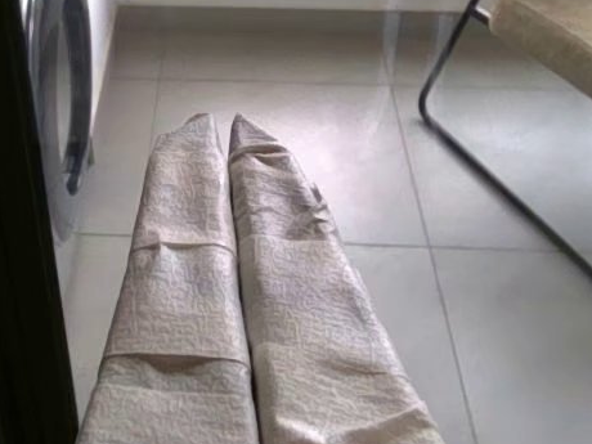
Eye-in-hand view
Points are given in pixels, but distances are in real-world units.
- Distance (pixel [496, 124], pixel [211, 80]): 2 feet
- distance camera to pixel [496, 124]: 7 feet
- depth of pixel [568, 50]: 5 feet
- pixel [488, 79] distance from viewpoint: 7 feet
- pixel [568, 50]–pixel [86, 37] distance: 3 feet
